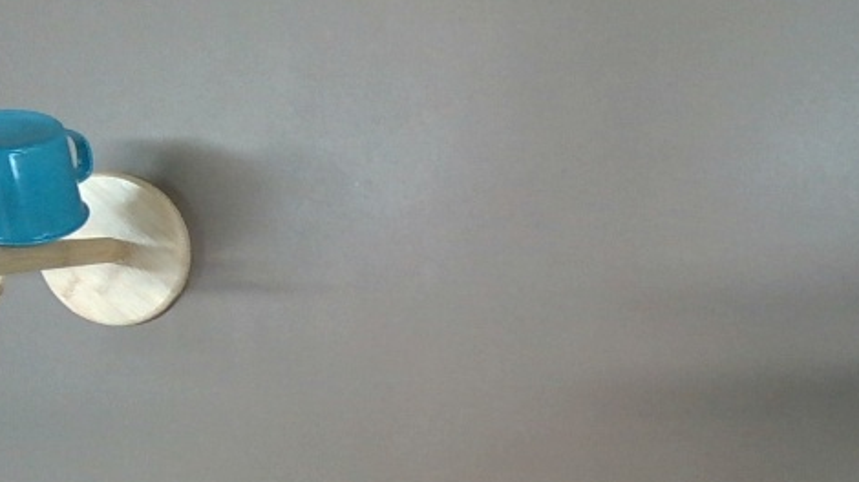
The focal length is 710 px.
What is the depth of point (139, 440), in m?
0.635
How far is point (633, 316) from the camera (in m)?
0.609
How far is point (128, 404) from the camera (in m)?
0.631
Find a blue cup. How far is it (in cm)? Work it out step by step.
Location: (21, 176)
Edge pixels: (14, 110), (36, 241)
Apparent size = √((36 - 14)² + (241 - 110)²) = 133 px
Actual size ≈ 8.8 cm
Distance = focal length · actual size / apparent size = 710 · 8.8 / 133 = 47.0 cm
